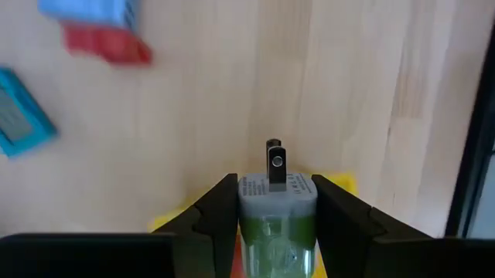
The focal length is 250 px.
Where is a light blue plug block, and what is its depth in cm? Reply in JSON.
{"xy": [110, 12], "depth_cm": 17.5}
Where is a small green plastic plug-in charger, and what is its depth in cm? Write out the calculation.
Pixel: (277, 193)
Opposite edges: (240, 208), (315, 208)
Apparent size = 315 - 240 = 75 px
Physical size ≈ 2.5 cm
Distance from the camera = focal length · physical size / apparent size = 250 · 2.5 / 75 = 8.3 cm
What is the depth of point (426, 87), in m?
0.250
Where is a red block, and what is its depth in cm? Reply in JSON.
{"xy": [110, 42], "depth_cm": 15.3}
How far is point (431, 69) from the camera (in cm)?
24.7
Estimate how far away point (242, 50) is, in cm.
21.9
